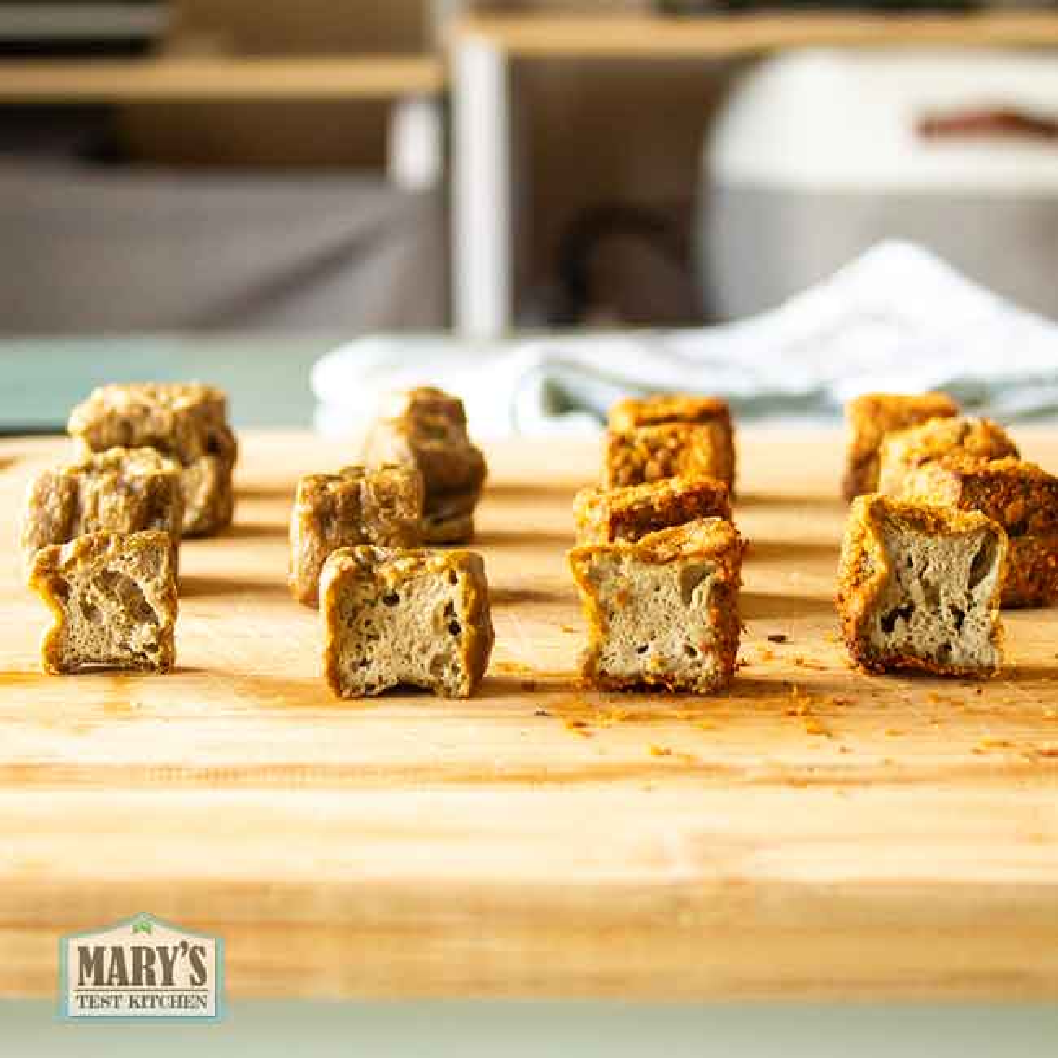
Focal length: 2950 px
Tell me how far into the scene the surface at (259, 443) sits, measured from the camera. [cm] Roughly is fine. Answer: 54
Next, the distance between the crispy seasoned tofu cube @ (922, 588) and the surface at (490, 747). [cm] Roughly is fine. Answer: 7
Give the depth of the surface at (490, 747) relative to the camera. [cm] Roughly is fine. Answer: 36
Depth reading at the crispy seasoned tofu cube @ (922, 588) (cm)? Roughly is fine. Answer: 39
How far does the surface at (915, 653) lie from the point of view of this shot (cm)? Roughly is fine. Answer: 39
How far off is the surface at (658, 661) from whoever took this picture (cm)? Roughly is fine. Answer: 38
